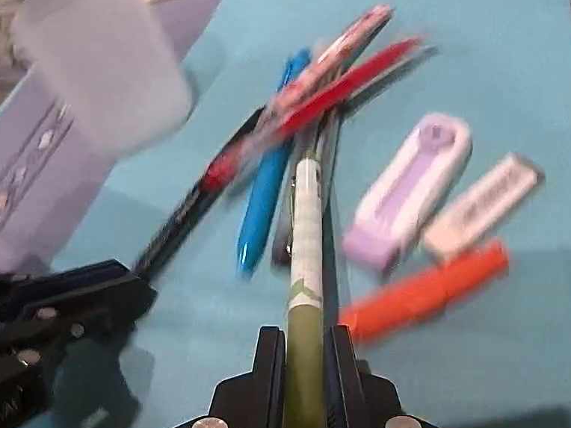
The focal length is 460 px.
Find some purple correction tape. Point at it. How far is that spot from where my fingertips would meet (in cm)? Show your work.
Where the fingertips would meet: at (306, 347), depth ≈ 12.9 cm
Purple correction tape: at (411, 181), depth ≈ 17.7 cm
Forward = object depth - fingertip depth = 17.7 - 12.9 = 4.8 cm
Right of the fingertips ≈ 4.2 cm
Down from the fingertips ≈ -5.2 cm
Straight-line distance = sqrt(forward^2 + right^2 + down^2) = sqrt(4.8^2 + 4.2^2 + (-5.2)^2) = 8.2 cm
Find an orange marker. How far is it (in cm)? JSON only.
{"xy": [426, 293], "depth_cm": 15.3}
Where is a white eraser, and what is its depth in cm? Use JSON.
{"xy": [486, 204], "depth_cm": 16.8}
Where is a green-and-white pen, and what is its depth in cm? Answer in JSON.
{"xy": [308, 234], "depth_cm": 15.8}
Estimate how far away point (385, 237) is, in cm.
16.7
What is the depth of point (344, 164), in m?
0.206
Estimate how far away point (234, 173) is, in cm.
20.2
